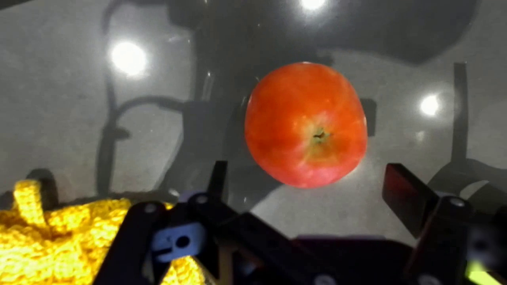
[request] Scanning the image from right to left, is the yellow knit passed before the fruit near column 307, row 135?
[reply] no
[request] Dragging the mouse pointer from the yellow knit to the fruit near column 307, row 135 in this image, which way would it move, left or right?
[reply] right
